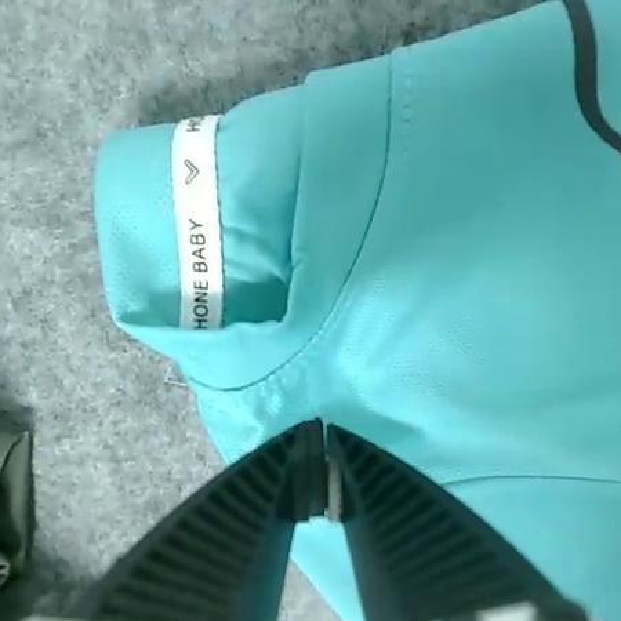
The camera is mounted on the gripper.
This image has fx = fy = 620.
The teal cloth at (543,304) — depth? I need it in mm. 155
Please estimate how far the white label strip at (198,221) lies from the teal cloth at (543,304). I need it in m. 0.086
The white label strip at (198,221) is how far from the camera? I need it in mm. 144
